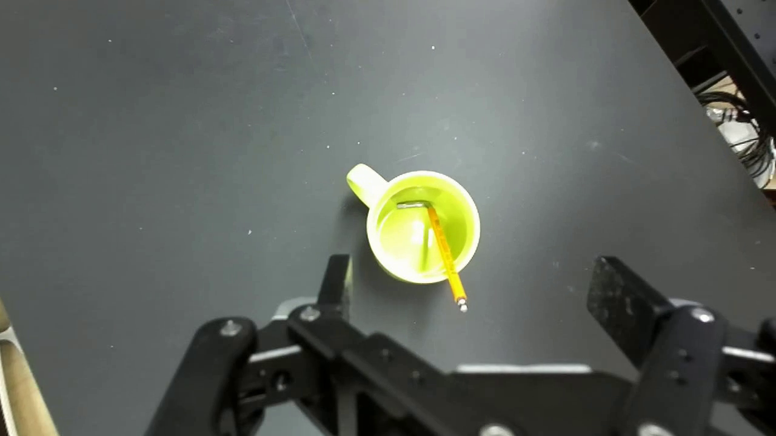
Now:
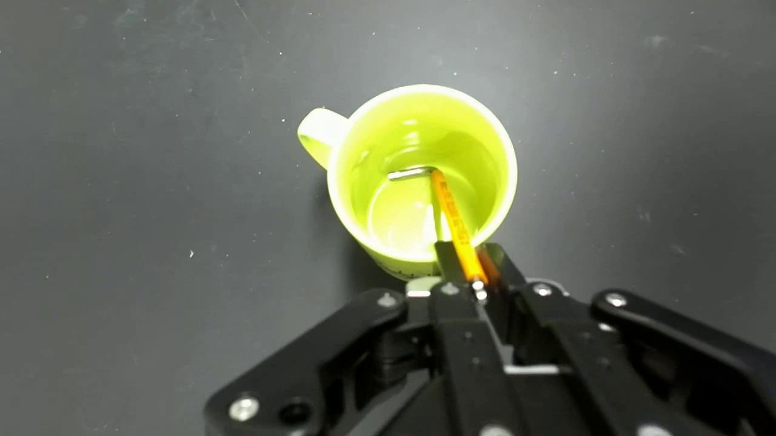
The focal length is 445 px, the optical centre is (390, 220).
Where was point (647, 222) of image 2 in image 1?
[556, 268]
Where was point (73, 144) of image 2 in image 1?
[167, 130]
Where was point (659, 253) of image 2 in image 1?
[558, 289]
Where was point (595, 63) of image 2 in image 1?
[550, 152]
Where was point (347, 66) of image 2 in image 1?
[380, 115]
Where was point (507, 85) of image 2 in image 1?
[489, 154]
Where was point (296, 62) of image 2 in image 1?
[343, 103]
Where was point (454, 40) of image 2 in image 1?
[459, 113]
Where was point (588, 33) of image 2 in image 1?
[551, 129]
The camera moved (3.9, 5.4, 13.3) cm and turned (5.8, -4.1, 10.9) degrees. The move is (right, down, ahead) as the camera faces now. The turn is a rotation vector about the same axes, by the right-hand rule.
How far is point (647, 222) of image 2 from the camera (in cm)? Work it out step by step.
Same point in image 1: (556, 268)
Lens distortion: small
Corrected for the turn = (556, 268) rotated by (-5.8, 4.1, -10.9) degrees = (606, 279)
Shift in y = 279 - 222 = 57 px
Pixels from centre = 279 - 220 = 59 px
Depth = (focal length * move down - pixels from centre * move ahead) / shift = (445 * 5.4 - 59 * 13.3) / 57 = (2403 - 784.7) / 57 = 1618.3 / 57 = 28.4 cm
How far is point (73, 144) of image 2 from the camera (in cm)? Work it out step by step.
Same point in image 1: (167, 130)
Lens distortion: small
Corrected for the turn = (167, 130) rotated by (-5.8, 4.1, -10.9) degrees = (199, 217)
Shift in x = 199 - 73 = 126 px
Pixels from centre = 199 - 390 = -191 px
Depth = (focal length * move right - pixels from centre * move ahead) / shift = (445 * 3.9 - (-191) * 13.3) / 126 = (1735.5 - (-2540.3)) / 126 = 4275.8 / 126 = 33.9 cm
